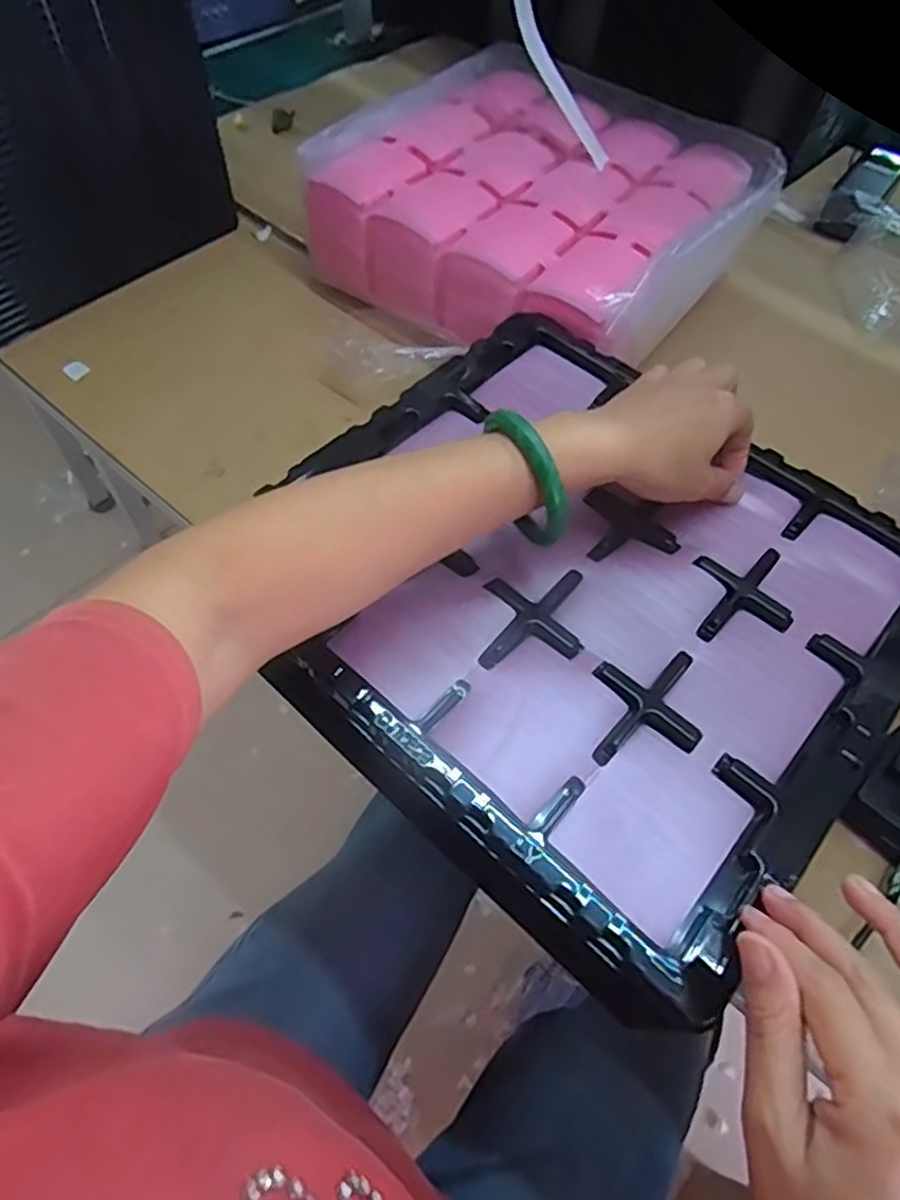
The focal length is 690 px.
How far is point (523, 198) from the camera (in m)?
0.623
